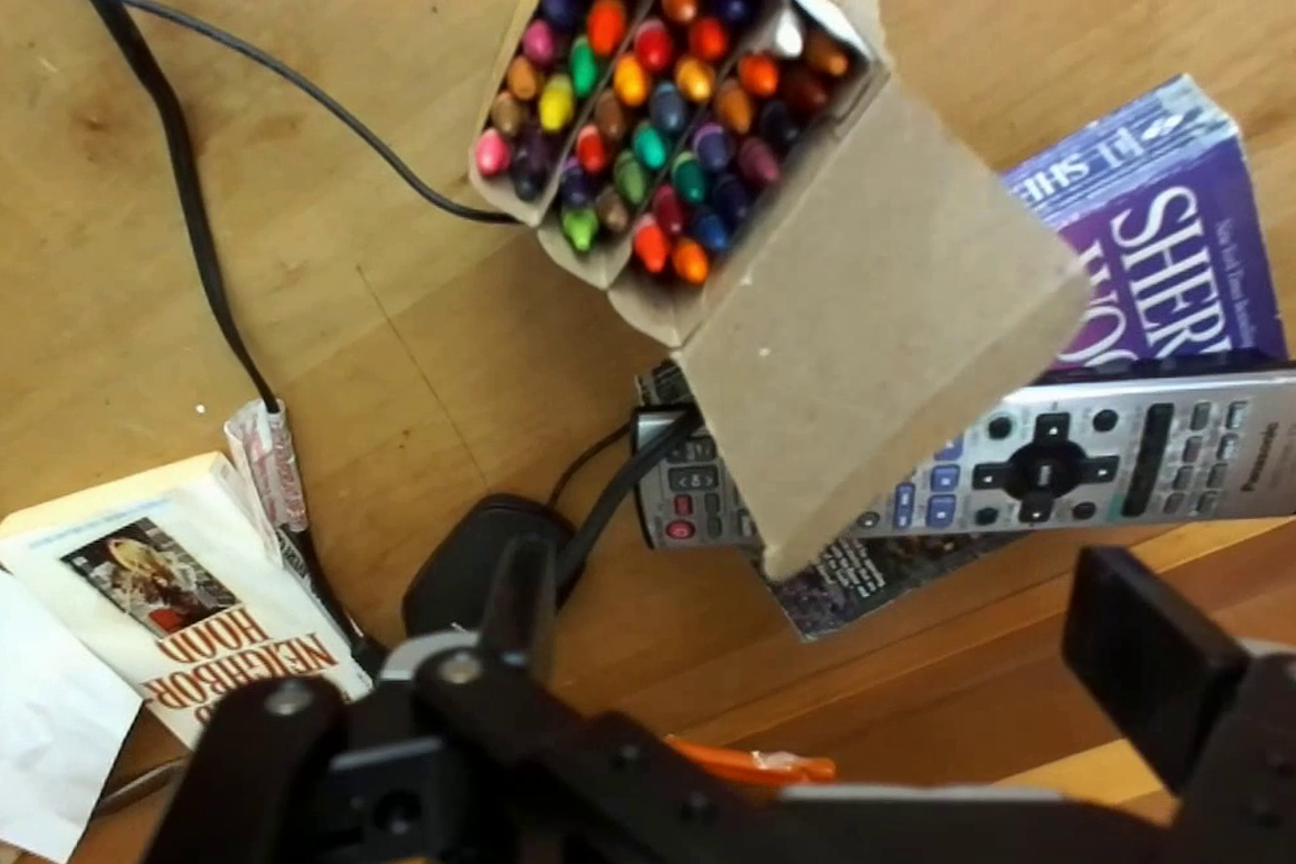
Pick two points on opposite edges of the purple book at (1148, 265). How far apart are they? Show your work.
Actual size ≈ 7.2 cm
Endpoints: (1111, 114), (1170, 355)
Size in pixels = √((1170 − 1111)² + (355 − 114)²) = 248 px
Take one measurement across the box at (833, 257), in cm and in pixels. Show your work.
Actual size ≈ 7.3 cm
Endpoints: (686, 375), (968, 150)
Size in pixels = √((968 − 686)² + (375 − 150)²) = 361 px
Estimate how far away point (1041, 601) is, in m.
0.451
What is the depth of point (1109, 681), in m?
0.147
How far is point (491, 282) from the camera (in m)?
0.342
